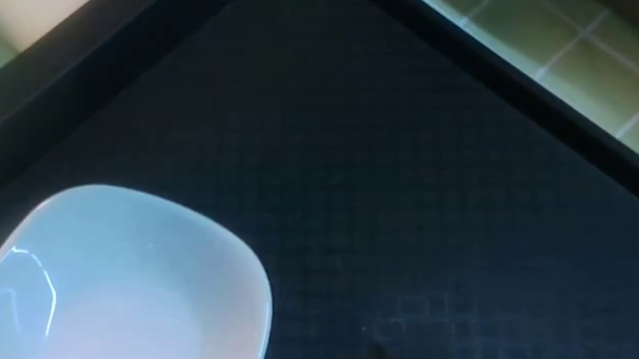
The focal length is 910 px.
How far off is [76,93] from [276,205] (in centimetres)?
11.1

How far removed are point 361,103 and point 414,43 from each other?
0.139ft

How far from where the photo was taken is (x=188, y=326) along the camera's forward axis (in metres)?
0.394

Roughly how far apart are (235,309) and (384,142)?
0.112 m

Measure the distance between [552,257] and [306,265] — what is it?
108 mm

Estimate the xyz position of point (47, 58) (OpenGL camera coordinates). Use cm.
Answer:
(-12.9, 5.8, -42.8)

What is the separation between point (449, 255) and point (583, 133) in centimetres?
8.4

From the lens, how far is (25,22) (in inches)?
16.85

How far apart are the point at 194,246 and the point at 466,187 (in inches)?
5.02

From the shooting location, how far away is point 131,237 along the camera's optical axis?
15.89 inches

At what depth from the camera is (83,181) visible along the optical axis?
1.426 ft

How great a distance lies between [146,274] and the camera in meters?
0.404

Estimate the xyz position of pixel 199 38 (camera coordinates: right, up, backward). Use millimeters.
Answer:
(-61, 72, -467)

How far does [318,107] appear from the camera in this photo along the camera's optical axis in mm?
447

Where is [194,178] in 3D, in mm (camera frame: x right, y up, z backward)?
(-59, 0, -433)

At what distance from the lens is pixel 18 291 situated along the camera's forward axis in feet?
1.296

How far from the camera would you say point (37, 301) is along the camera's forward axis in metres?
0.398

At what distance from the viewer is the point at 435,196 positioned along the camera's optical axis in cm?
42.5
